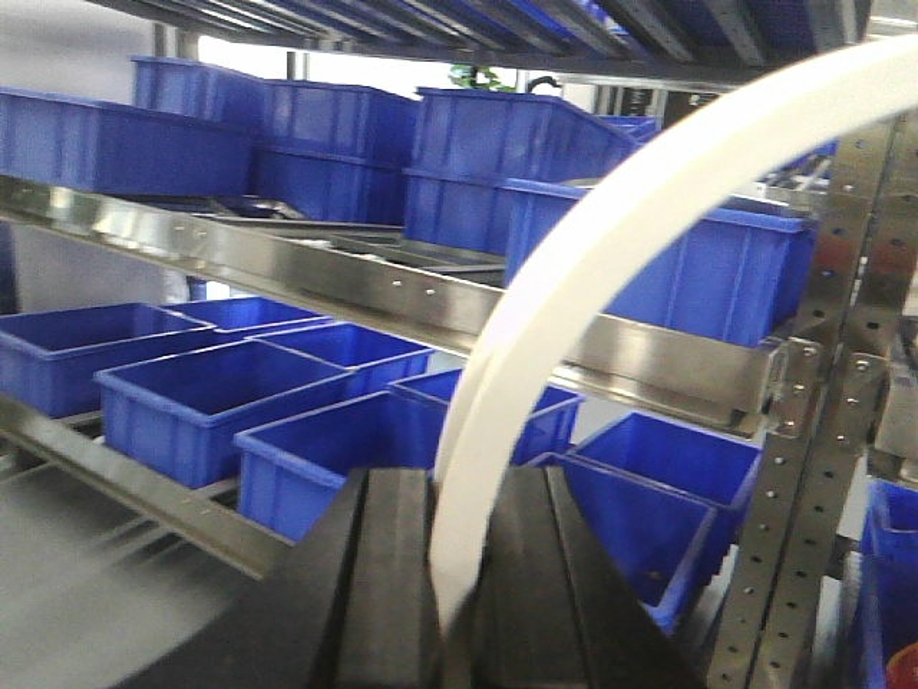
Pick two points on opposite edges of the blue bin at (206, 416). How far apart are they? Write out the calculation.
Physical span: about 57.0 cm
Opposite edges: (107, 438), (344, 388)
Apparent span = sqrt((344 - 107)^2 + (438 - 388)^2) = 242 px
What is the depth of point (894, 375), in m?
0.783
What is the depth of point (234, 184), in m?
1.805
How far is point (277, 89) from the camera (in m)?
1.796
